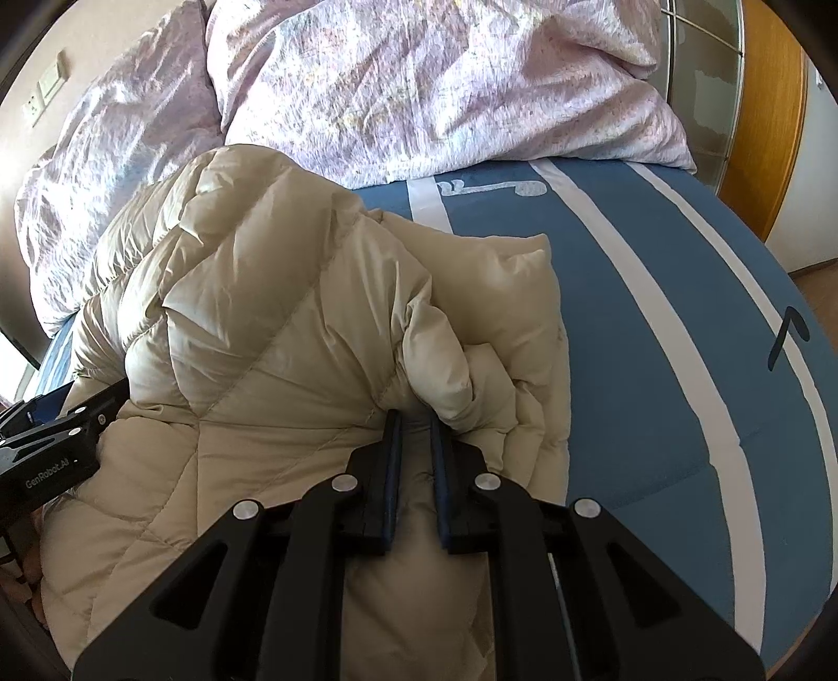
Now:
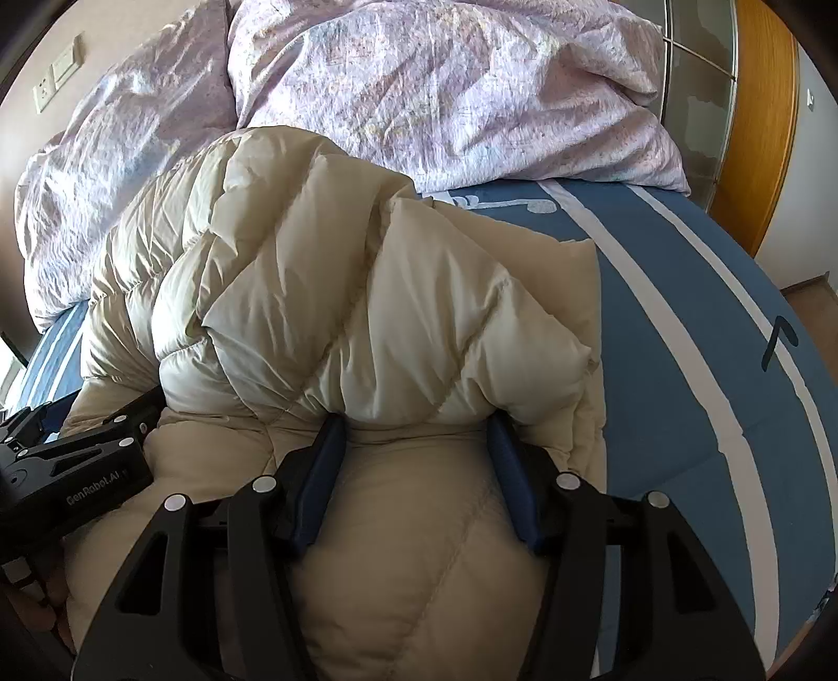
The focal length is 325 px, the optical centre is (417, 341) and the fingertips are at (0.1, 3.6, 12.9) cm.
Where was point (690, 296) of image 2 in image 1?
[690, 287]
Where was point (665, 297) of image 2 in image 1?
[663, 288]
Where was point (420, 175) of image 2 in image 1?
[403, 161]
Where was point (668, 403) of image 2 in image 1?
[653, 408]
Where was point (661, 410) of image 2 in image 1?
[644, 417]
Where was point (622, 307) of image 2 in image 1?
[611, 299]
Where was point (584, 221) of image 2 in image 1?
[576, 203]
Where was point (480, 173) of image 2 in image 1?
[465, 156]
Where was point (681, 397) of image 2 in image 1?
[670, 400]
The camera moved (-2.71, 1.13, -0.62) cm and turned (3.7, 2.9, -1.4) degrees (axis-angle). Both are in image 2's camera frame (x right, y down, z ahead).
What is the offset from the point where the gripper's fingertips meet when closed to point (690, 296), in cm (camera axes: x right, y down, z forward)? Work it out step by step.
Same point in image 1: (690, 287)
Lens distortion: too large to triangulate
Depth ≈ 18.2 cm
Right of the camera ≈ 20.9 cm
Down from the camera ≈ -3.5 cm
From the fingertips = (right, down, depth) − fingertips = (20.9, -3.5, 18.2) − (0.1, 3.6, 12.9) = (20.8, -7.1, 5.3) cm
If I closed now, would that point be between the fingertips? no
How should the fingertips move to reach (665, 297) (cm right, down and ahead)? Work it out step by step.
Same point in image 1: (663, 288)
Lens distortion: too large to triangulate
Depth ≈ 18.5 cm
Right of the camera ≈ 18.1 cm
Down from the camera ≈ -3.3 cm
From the fingertips = (right, down, depth) − fingertips = (18.1, -3.3, 18.5) − (0.1, 3.6, 12.9) = (18.0, -6.9, 5.6) cm
If I closed now, would that point be between the fingertips? no
